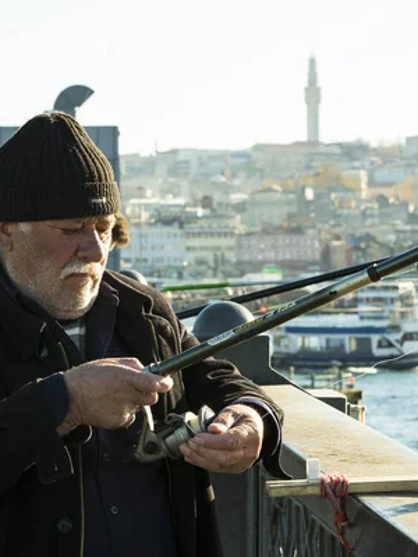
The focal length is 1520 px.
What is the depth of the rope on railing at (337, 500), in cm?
329.7
